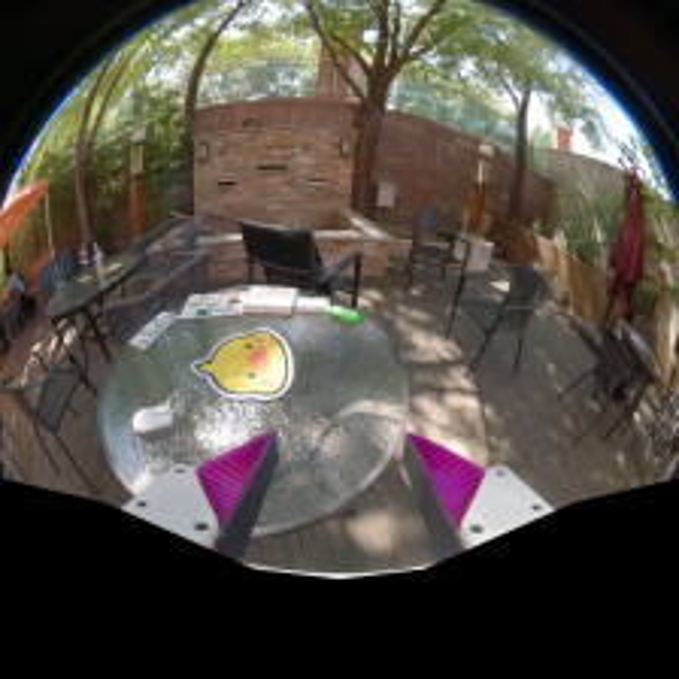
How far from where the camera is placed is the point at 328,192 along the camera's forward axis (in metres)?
3.885

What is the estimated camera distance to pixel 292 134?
3138 mm

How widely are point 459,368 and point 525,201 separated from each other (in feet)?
18.285

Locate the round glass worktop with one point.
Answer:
(334,410)

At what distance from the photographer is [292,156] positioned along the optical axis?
3.369 meters

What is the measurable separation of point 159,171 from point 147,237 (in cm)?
183.4

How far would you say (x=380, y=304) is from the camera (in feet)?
7.853

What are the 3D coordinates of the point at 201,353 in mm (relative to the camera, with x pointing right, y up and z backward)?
(-344, -36, -597)

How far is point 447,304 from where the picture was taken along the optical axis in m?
2.543

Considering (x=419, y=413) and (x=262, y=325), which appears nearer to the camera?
(x=262, y=325)

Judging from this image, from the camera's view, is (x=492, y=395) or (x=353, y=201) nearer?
(x=492, y=395)

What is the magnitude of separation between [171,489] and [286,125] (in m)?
4.525

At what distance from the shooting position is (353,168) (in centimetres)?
368.3

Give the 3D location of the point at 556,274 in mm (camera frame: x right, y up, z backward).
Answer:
(3794, 1129, -3348)

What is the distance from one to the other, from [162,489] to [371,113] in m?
4.598

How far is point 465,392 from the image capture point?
1.561 meters

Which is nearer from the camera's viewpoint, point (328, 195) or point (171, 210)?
point (171, 210)

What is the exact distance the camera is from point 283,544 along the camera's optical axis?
0.781 m
